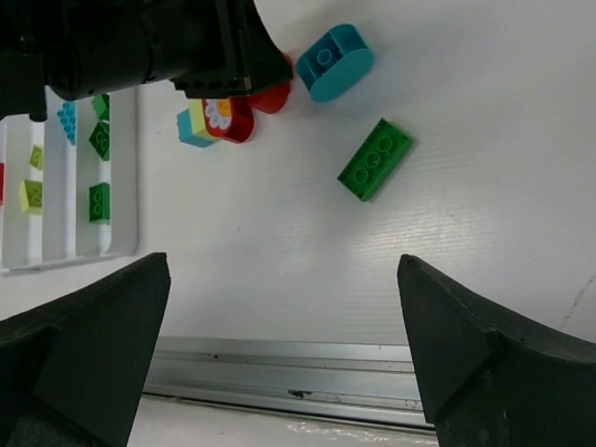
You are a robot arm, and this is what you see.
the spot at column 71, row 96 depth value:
26 centimeters
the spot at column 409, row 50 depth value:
36 centimeters
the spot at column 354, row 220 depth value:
38 centimeters
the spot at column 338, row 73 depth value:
36 centimeters
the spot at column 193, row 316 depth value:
47 centimeters
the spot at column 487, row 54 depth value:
32 centimeters
